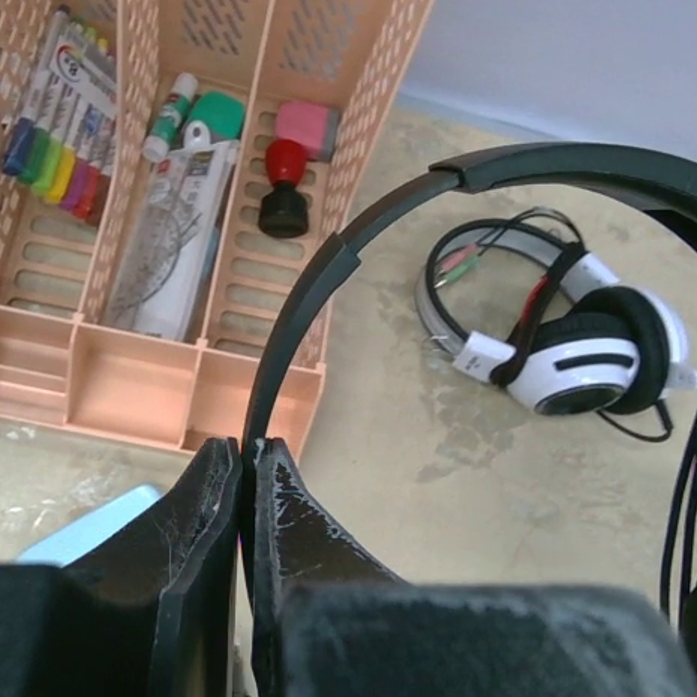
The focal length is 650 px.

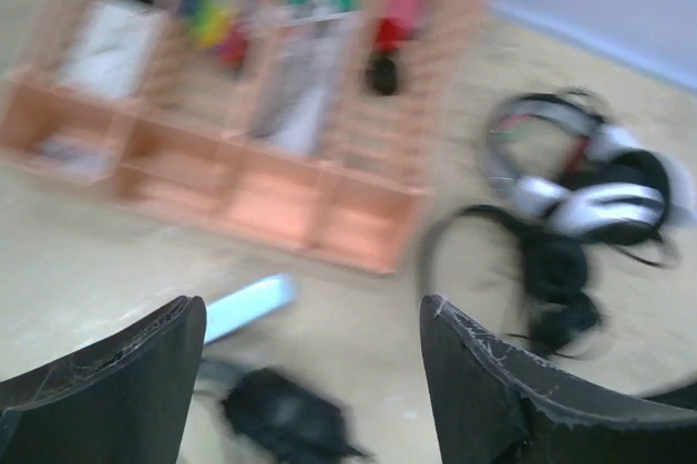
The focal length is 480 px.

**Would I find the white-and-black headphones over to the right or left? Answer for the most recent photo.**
Right.

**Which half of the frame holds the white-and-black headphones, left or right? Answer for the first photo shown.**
Right.

